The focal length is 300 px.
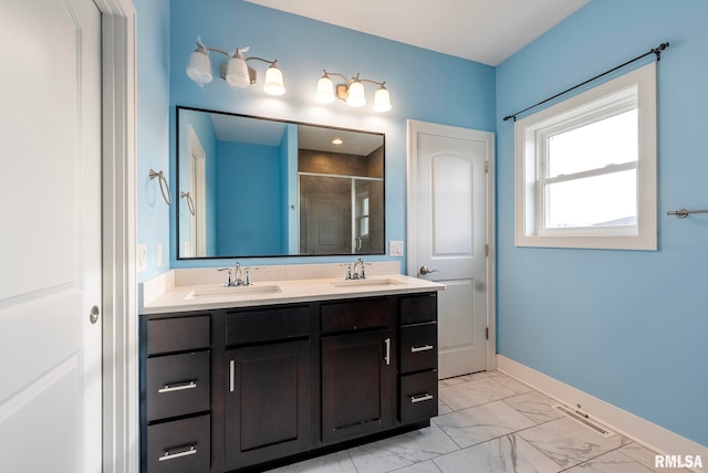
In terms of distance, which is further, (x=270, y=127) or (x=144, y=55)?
(x=270, y=127)

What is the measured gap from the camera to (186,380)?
1.28m

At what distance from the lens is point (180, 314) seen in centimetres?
128

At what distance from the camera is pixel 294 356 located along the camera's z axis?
1.45 meters

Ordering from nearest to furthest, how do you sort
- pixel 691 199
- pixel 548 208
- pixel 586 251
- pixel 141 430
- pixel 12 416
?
pixel 12 416 < pixel 141 430 < pixel 691 199 < pixel 586 251 < pixel 548 208

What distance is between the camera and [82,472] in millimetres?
982

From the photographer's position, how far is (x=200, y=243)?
179 centimetres

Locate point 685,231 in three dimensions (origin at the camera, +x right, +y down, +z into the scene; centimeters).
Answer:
(163, -2, 146)

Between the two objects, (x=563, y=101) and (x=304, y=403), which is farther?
(x=563, y=101)

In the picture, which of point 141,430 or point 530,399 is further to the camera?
point 530,399

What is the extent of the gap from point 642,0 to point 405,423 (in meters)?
2.68

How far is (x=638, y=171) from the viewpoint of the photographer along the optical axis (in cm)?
165

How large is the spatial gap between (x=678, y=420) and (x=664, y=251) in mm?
843

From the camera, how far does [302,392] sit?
57.7 inches

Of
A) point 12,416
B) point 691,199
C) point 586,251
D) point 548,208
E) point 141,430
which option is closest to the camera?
point 12,416

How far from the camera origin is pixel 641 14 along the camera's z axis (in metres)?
1.63

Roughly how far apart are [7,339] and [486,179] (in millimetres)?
2784

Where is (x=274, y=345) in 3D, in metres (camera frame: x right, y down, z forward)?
(-0.38, 0.52, 1.42)

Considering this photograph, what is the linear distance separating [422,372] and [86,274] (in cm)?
163

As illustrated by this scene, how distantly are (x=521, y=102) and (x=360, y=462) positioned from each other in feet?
8.89

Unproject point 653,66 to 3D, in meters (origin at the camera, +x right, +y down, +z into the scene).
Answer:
(1.58, -0.90, 1.57)

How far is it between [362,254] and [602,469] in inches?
66.4

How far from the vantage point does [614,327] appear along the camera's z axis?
1770mm
